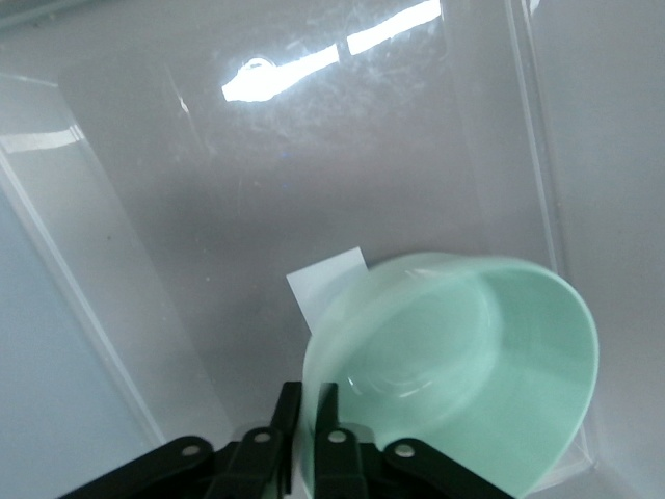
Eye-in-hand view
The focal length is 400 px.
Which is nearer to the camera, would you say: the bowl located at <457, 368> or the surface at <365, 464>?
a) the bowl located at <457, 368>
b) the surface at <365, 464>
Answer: b)
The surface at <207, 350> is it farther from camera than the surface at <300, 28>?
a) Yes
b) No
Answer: a)
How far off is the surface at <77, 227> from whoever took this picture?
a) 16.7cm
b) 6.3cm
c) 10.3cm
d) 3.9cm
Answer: a)
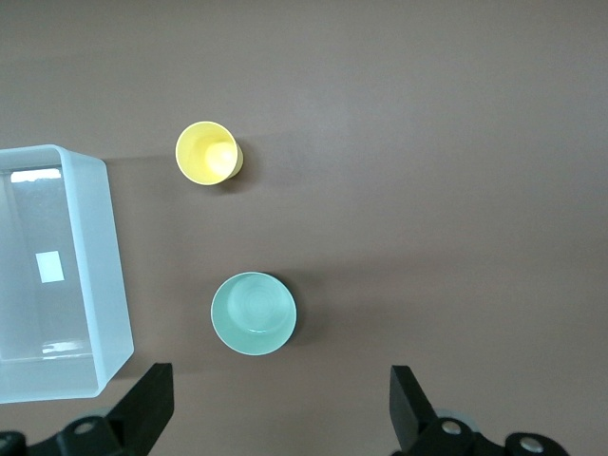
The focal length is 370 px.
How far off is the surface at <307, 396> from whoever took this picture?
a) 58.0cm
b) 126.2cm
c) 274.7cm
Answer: a)
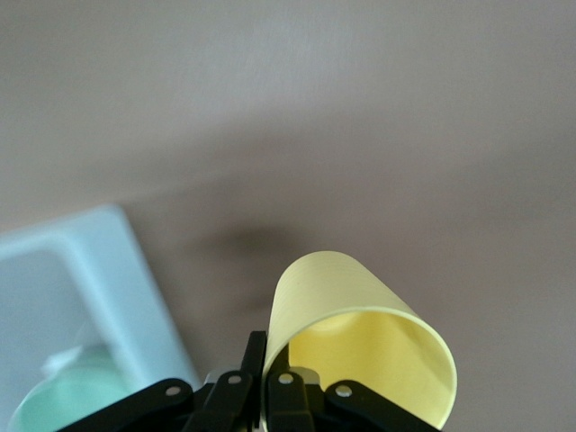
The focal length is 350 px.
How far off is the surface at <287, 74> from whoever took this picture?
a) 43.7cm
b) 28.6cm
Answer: b)
